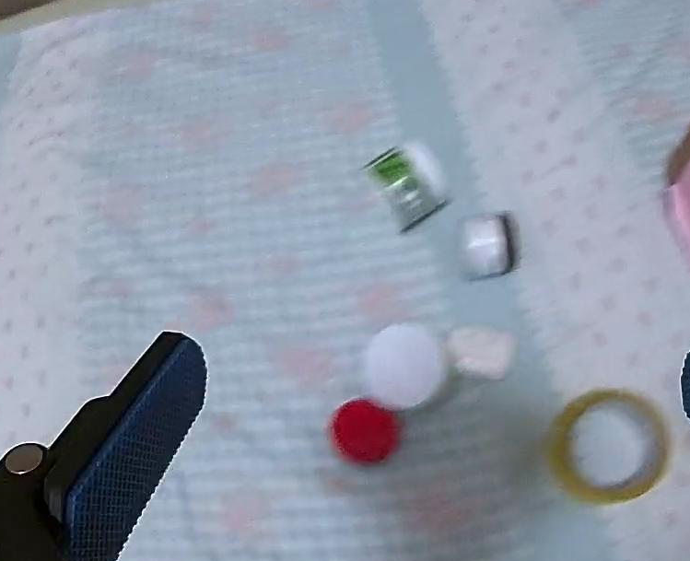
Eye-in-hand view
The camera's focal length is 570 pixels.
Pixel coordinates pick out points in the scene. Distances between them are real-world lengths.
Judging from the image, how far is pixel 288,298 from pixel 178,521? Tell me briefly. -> Just about 8.9 in.
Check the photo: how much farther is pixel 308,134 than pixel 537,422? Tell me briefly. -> 5.7 in, approximately.
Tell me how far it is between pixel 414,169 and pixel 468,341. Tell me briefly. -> Estimated: 6.2 in.
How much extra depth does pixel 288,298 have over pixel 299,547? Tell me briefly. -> Around 3.6 in, I think.
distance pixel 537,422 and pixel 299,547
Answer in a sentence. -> It's about 8.6 in.
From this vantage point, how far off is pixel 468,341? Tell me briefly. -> Somewhere near 18.5 in.
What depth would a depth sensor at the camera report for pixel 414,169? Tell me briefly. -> About 19.3 in.
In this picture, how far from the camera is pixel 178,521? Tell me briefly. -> Maybe 17.3 in.
